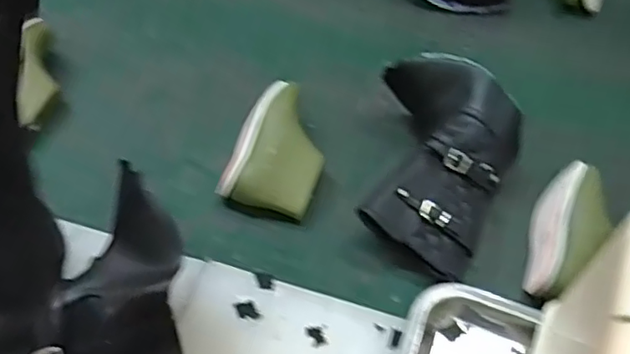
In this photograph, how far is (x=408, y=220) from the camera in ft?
1.89

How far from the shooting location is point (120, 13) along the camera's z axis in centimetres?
85.1

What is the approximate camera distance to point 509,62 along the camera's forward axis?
100.2 centimetres

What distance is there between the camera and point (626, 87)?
96.3 cm

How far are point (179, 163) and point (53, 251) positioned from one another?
17.5 cm

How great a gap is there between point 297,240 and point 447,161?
0.17m

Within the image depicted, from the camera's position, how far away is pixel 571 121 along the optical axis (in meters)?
1.00

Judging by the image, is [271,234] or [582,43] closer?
[271,234]

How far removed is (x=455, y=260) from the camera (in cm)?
57.6

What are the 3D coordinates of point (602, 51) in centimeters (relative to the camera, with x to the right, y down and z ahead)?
(46.1, -20.2, 96.2)

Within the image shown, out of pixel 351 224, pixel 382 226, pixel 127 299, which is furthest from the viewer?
pixel 351 224

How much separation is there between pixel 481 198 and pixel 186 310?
30.9 centimetres

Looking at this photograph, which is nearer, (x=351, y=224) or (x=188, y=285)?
(x=188, y=285)

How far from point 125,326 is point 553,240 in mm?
394

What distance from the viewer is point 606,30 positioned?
0.95 metres

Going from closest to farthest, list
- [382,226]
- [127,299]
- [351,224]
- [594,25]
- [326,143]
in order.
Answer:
[127,299] → [382,226] → [351,224] → [326,143] → [594,25]

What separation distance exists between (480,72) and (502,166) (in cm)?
10.3

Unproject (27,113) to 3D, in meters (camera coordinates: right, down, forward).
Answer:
(-0.316, -0.070, 0.660)

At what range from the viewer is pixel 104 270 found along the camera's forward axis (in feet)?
1.43

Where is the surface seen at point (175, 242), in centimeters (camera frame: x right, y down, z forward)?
(-9.7, 4.6, 41.7)

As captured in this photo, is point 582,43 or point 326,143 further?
point 582,43

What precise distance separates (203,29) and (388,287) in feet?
1.56

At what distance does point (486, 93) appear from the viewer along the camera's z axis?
0.64 m
